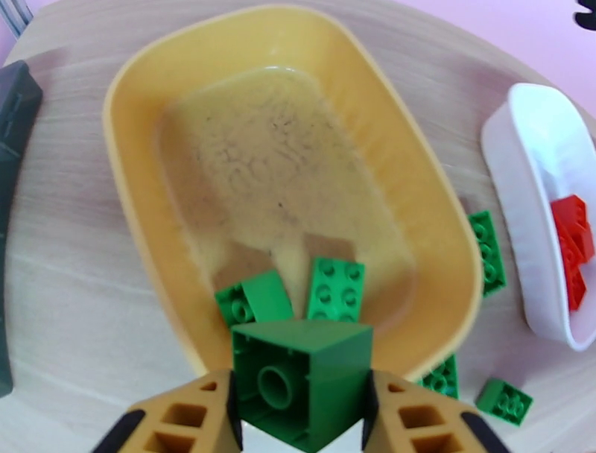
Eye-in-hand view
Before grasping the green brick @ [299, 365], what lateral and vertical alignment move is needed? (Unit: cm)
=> Left by 0.3 centimetres and up by 1.8 centimetres.
